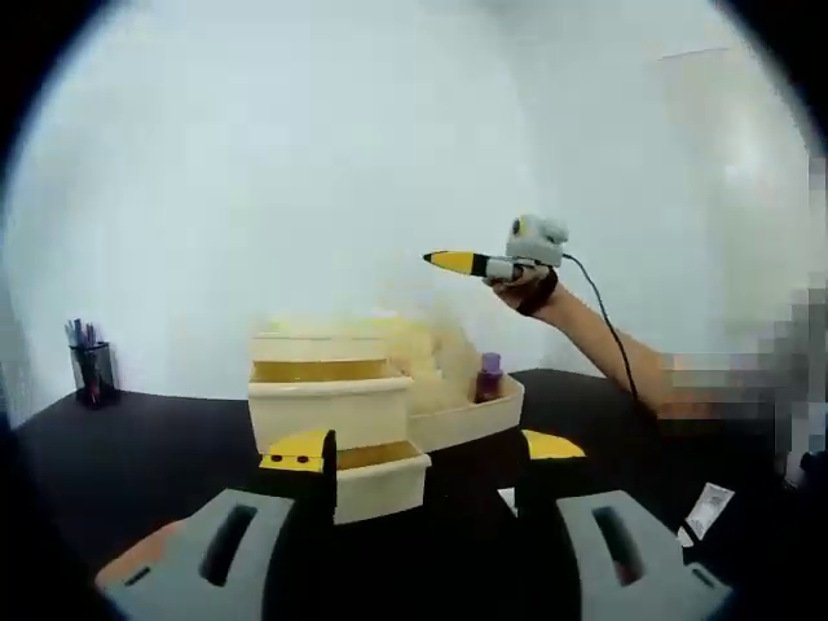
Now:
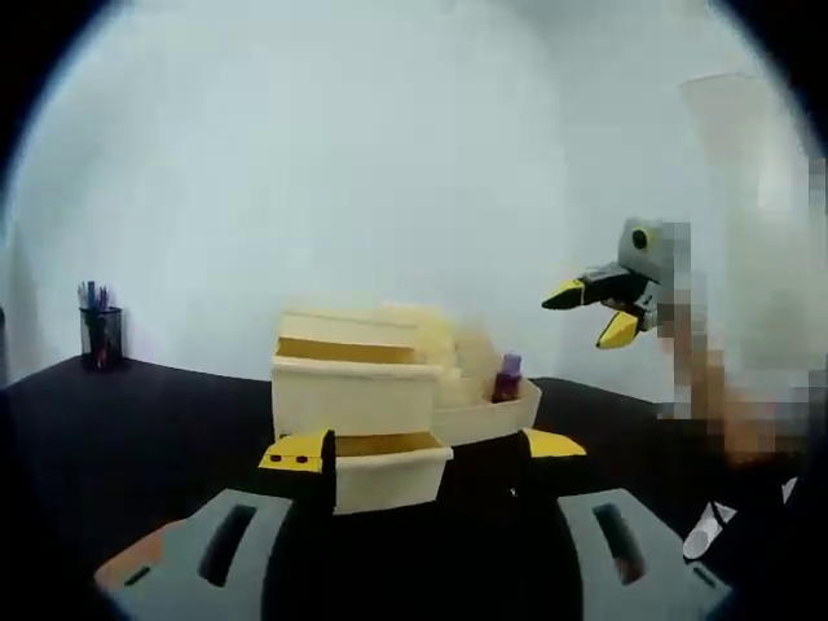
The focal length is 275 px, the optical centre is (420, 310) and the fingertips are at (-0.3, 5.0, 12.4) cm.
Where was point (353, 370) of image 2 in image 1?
[327, 388]
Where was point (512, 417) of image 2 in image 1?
[497, 415]
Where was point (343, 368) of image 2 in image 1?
[317, 386]
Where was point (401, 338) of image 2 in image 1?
[371, 351]
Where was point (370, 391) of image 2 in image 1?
[343, 407]
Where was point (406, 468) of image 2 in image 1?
[386, 479]
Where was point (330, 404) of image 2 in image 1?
[308, 424]
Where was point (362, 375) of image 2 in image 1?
[336, 392]
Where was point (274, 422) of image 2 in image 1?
[257, 445]
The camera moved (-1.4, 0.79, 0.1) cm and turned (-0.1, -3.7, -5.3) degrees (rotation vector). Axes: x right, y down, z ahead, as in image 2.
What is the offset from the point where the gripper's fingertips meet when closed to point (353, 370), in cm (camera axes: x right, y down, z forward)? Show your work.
Same point in image 1: (327, 388)
Lens distortion: too large to triangulate
Depth by eye ≈ 17.9 cm
Right of the camera ≈ -4.5 cm
Down from the camera ≈ 4.1 cm
From the fingertips = (right, down, depth) - fingertips = (-4.5, 4.1, 17.9) - (-0.3, 5.0, 12.4) = (-4.2, -0.9, 5.5) cm
Between the fingers? no
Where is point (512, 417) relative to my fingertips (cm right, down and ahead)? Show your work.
Same point in image 1: (497, 415)
Lens distortion: small
Without the rotation = (497, 415) rotated by (0.1, 3.7, 5.3) degrees = (506, 424)
Shift in y = 424 - 417 = 7 px, too small to triangulate
Depth by eye ≈ 33.6 cm
Right of the camera ≈ 12.5 cm
Down from the camera ≈ 14.4 cm
From the fingertips = (right, down, depth) - fingertips = (12.5, 14.4, 33.6) - (-0.3, 5.0, 12.4) = (12.8, 9.4, 21.2) cm
Between the fingers? no
